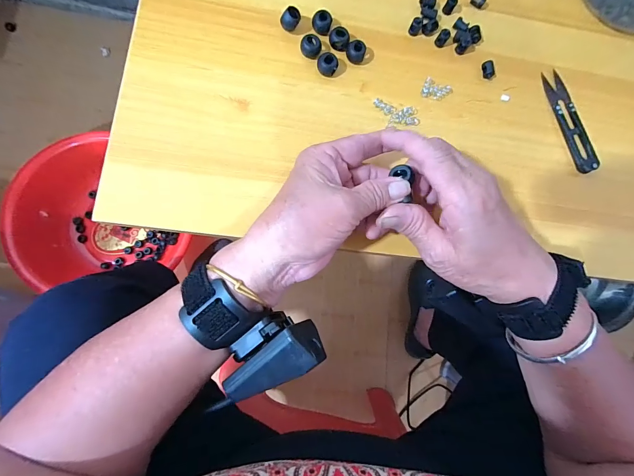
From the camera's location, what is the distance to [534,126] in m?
0.28

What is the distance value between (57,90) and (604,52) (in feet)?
3.60

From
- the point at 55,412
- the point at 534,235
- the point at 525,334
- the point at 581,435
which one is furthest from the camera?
the point at 534,235

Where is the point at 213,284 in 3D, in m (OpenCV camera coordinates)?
(-0.061, 0.028, 0.184)

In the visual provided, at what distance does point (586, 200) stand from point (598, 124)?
7.3 centimetres

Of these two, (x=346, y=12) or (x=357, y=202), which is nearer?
(x=357, y=202)

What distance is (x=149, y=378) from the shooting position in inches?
7.28

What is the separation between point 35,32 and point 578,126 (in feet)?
3.63

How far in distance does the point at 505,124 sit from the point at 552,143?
0.158 ft

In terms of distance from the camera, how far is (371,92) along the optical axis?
0.886ft

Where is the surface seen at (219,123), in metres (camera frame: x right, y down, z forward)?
(-0.079, -0.092, 0.251)

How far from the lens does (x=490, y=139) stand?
0.912ft

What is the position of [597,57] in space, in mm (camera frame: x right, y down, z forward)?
(262, -169, 291)

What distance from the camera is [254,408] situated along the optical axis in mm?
484

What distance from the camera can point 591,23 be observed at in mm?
300

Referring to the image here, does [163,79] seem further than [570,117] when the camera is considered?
No

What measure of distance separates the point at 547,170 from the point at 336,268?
0.51 meters

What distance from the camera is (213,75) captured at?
0.26 metres

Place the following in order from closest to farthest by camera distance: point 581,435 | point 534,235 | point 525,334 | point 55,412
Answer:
point 55,412 → point 525,334 → point 581,435 → point 534,235

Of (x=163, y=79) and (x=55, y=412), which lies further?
(x=163, y=79)

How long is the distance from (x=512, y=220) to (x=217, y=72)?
0.810 ft

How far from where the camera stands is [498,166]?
275 mm

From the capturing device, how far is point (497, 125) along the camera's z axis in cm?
28.1
